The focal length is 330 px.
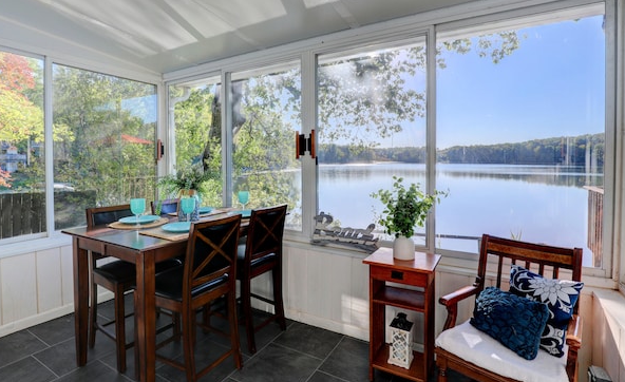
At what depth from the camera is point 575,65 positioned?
1.99m

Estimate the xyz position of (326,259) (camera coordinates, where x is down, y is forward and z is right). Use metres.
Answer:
(0.57, 2.74, 0.12)

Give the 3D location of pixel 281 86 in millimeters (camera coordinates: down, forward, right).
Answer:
(-998, 3068, -297)

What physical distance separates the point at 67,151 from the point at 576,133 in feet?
13.7

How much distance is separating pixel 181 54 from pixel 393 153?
2298mm

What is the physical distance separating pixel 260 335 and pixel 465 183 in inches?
77.6

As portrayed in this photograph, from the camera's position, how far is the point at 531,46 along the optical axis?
2.10 m

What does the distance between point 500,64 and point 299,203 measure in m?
1.88

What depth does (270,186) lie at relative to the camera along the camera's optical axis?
3.18m

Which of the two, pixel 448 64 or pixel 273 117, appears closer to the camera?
pixel 448 64

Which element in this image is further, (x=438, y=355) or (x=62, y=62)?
(x=62, y=62)

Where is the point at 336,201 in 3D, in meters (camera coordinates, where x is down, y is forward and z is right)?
(0.09, 2.85, 0.21)

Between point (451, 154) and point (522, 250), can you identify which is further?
point (451, 154)

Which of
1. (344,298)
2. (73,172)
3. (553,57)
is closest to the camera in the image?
(553,57)

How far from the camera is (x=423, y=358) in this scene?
1990mm

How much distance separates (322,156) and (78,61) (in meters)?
2.59

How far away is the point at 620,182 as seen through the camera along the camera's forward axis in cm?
189

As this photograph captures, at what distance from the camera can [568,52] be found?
200 centimetres

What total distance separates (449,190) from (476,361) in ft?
3.85

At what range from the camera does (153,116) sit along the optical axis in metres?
3.93

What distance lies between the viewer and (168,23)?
2.49 meters

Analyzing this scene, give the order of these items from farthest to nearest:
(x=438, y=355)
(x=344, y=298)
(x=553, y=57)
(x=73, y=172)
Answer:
(x=73, y=172) > (x=344, y=298) > (x=553, y=57) > (x=438, y=355)

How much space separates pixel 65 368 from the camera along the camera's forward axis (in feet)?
7.12
